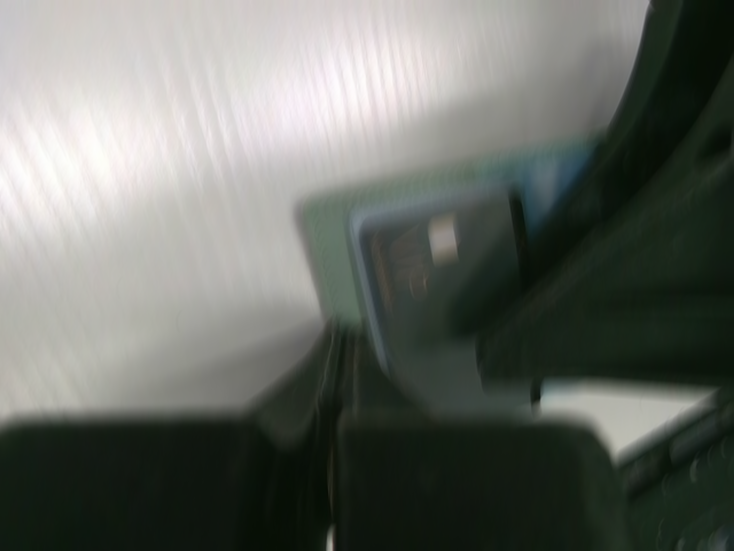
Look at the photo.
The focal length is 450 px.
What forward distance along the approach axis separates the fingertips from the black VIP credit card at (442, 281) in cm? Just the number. 1.6
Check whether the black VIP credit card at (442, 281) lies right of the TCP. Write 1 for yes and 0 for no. 1
